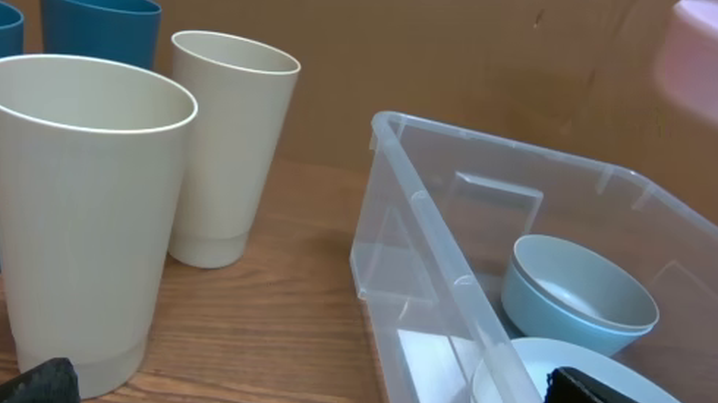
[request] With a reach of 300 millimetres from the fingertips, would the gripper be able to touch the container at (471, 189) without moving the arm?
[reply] no
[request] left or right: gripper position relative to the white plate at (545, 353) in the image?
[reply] left
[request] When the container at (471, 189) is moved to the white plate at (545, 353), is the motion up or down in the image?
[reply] down
